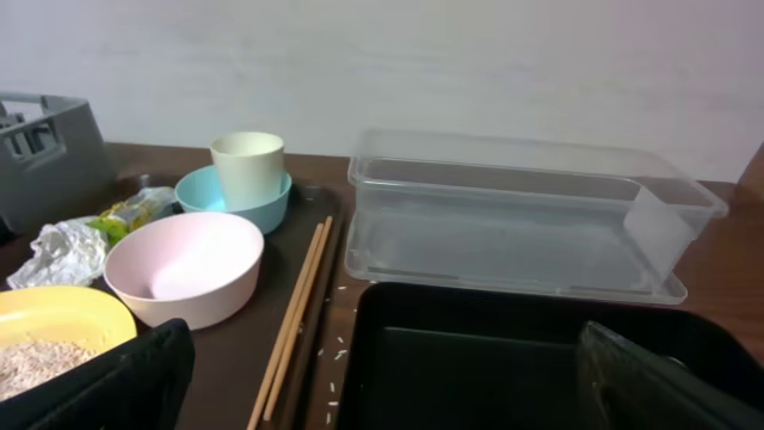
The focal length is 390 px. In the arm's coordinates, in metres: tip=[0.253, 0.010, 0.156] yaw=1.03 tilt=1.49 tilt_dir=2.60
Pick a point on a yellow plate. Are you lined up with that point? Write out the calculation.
Yellow plate: at (56, 314)
Where the gripper would land, going straight down: below the image
Gap right in the image ≈ -0.251 m
Gap up in the image ≈ 0.154 m
Image right, in the arm's axes = (cos(yaw), sin(yaw)) = (cos(1.03), sin(1.03)) = (0.515, 0.857)
Image up, in the arm's axes = (-sin(yaw), cos(yaw)) = (-0.857, 0.515)
Move = gap right * image right + gap up * image up = -0.251 * (0.515, 0.857) + 0.154 * (-0.857, 0.515) = (-0.261, -0.136) m
Target = tip + move = (0.253, 0.010) + (-0.261, -0.136) = (-0.008, -0.126) m
Distance to move = sqrt((-0.261)^2 + (-0.136)^2) = 0.294 m
Lined up (within 0.02 m)? 0.294 >= 0.02, so no
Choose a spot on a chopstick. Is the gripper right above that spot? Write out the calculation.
Chopstick: at (327, 227)
Where the gripper would land, going straight down: below the image
Gap right in the image ≈ -0.057 m
Gap up in the image ≈ 0.299 m
Image right, in the arm's axes = (cos(yaw), sin(yaw)) = (cos(1.03), sin(1.03)) = (0.515, 0.857)
Image up, in the arm's axes = (-sin(yaw), cos(yaw)) = (-0.857, 0.515)
Move = gap right * image right + gap up * image up = -0.057 * (0.515, 0.857) + 0.299 * (-0.857, 0.515) = (-0.286, 0.105) m
Target = tip + move = (0.253, 0.010) + (-0.286, 0.105) = (-0.033, 0.115) m
Distance to move = sqrt((-0.286)^2 + 0.105^2) = 0.305 m
Lined up (within 0.02 m)? 0.305 >= 0.02, so no
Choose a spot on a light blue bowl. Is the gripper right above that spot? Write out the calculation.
Light blue bowl: at (197, 189)
Where the gripper would land, going straight down: below the image
Gap right in the image ≈ -0.201 m
Gap up in the image ≈ 0.315 m
Image right, in the arm's axes = (cos(yaw), sin(yaw)) = (cos(1.03), sin(1.03)) = (0.515, 0.857)
Image up, in the arm's axes = (-sin(yaw), cos(yaw)) = (-0.857, 0.515)
Move = gap right * image right + gap up * image up = -0.201 * (0.515, 0.857) + 0.315 * (-0.857, 0.515) = (-0.373, -0.010) m
Target = tip + move = (0.253, 0.010) + (-0.373, -0.010) = (-0.120, 0.000) m
Distance to move = sqrt((-0.373)^2 + (-0.010)^2) = 0.373 m
Lined up (within 0.02 m)? 0.373 >= 0.02, so no
